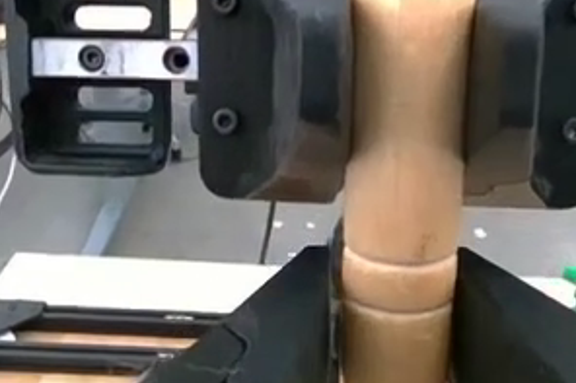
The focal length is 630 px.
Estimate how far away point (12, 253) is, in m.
2.130
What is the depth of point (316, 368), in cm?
8.2
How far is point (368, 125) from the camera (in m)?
0.087
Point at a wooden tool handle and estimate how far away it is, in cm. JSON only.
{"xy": [403, 125], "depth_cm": 8.6}
